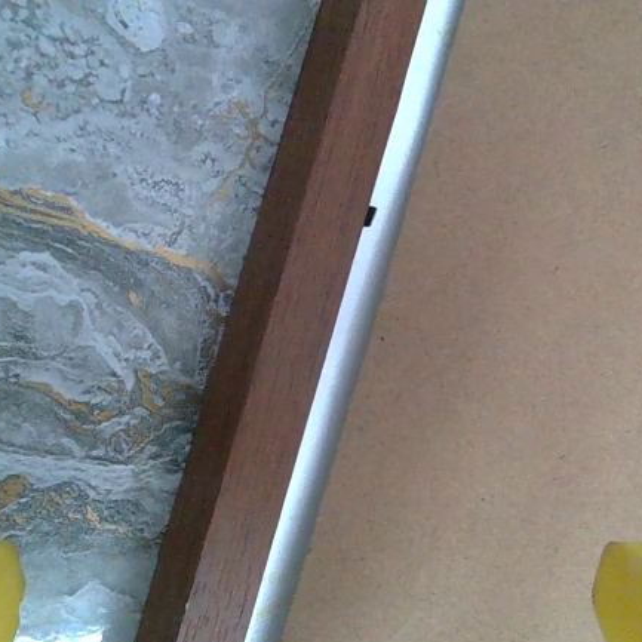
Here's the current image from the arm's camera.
To line up with the thin pale strip at (374, 295), the gripper must shift right.
In the tool frame, the up-or-down offset from the tool line to the thin pale strip at (374, 295) is 2.5 cm up.
The axial distance from the jaws to the thin pale strip at (374, 295) is 6.2 cm.
